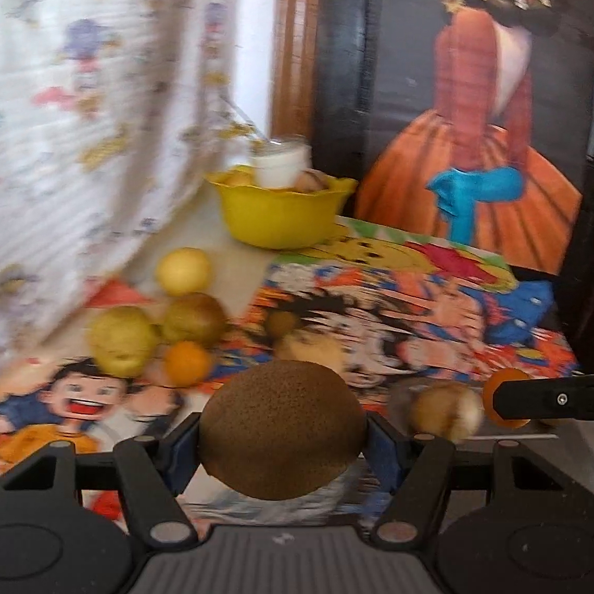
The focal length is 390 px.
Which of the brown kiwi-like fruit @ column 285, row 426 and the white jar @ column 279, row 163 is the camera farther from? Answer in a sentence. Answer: Between the white jar @ column 279, row 163 and the brown kiwi-like fruit @ column 285, row 426, the one that lies farther from the camera is the white jar.
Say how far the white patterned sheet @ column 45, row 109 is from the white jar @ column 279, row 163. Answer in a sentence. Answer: The vector from the white patterned sheet @ column 45, row 109 to the white jar @ column 279, row 163 has a length of 0.339 m.
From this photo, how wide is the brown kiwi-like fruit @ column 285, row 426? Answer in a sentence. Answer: In reality, the brown kiwi-like fruit @ column 285, row 426 is 0.056 m wide.
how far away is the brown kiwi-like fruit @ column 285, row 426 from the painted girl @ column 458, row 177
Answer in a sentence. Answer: A string stretched from the painted girl @ column 458, row 177 to the brown kiwi-like fruit @ column 285, row 426 would measure 0.881 m.
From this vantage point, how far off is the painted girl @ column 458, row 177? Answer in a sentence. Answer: The distance between the lens and the painted girl @ column 458, row 177 is 0.801 m.
